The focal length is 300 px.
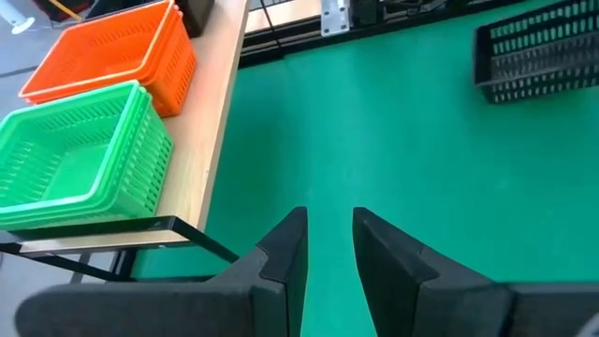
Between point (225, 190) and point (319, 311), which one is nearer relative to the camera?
point (319, 311)

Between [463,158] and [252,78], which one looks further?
[252,78]

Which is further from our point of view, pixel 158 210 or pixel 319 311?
pixel 319 311

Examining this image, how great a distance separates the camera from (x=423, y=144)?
39.7 cm

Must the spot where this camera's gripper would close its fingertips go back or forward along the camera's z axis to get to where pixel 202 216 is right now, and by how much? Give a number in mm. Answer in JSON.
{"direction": "forward", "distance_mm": 148}

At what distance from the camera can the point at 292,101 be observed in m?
0.505

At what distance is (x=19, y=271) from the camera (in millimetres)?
483

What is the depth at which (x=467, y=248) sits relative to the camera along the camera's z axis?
1.054ft

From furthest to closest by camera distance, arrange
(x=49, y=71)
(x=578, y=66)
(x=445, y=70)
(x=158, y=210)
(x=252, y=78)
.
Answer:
1. (x=252, y=78)
2. (x=445, y=70)
3. (x=578, y=66)
4. (x=49, y=71)
5. (x=158, y=210)

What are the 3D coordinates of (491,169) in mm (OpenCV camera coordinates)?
(223, -2, 354)

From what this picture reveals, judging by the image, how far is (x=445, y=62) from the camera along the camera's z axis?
0.454 meters

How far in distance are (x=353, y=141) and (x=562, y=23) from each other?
30.5 cm

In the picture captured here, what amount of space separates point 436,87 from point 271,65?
29.5 centimetres

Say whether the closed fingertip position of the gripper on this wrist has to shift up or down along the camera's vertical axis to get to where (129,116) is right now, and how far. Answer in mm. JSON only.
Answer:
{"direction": "up", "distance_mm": 62}

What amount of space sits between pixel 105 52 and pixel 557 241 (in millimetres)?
536

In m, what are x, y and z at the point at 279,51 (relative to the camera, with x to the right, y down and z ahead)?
(-0.042, -0.226, 0.566)

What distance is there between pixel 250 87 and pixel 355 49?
0.650 feet

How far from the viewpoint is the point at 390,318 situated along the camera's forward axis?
7.2 cm

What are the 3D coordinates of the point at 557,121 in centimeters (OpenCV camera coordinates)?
(30.6, -6.1, 36.0)

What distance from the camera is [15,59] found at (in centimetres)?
297.1

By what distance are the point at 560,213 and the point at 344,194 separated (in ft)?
0.749

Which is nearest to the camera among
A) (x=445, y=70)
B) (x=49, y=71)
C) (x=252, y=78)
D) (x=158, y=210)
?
(x=158, y=210)

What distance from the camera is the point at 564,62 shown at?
1.256ft

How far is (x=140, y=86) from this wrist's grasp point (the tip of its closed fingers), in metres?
0.221

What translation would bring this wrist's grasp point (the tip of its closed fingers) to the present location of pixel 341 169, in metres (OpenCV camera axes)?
(0.043, -0.022, 0.304)

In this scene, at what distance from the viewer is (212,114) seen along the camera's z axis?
313 mm

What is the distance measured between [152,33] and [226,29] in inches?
3.66
